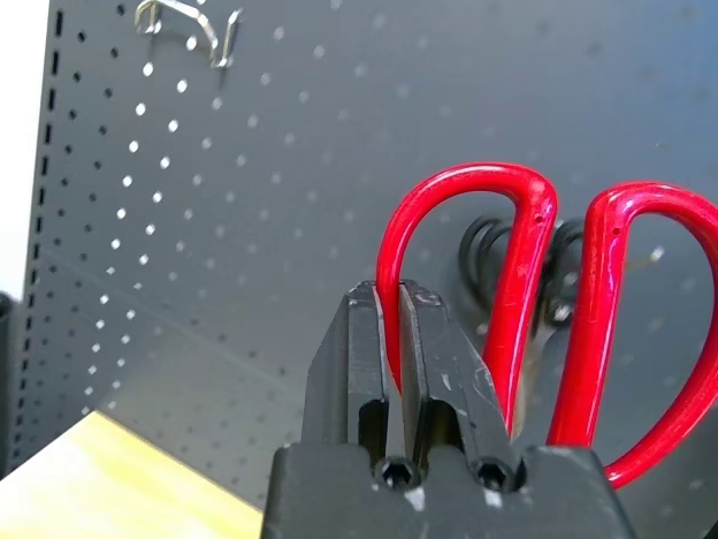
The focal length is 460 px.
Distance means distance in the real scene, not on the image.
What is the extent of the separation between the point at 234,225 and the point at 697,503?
1.049 feet

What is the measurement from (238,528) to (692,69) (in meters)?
0.399

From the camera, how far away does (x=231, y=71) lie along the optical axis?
250 millimetres

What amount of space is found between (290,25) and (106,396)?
1.039 feet

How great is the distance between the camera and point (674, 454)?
0.252 metres

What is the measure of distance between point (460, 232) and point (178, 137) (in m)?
0.177

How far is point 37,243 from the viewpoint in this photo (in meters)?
0.340

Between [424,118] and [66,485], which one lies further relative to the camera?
[66,485]

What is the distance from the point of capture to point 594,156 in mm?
214

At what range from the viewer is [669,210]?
0.345 ft

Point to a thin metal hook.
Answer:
[195,12]

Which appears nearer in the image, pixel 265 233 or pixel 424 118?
pixel 424 118

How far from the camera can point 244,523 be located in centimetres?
34.9

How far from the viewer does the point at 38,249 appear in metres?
0.338

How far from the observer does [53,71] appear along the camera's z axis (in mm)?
286

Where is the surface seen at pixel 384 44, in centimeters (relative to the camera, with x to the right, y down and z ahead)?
(1.3, -11.2, 22.4)

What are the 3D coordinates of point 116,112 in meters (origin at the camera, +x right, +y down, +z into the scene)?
(-0.151, -0.098, 0.279)

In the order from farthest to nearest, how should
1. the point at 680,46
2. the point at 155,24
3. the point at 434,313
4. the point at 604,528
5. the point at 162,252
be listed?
the point at 162,252
the point at 155,24
the point at 680,46
the point at 434,313
the point at 604,528
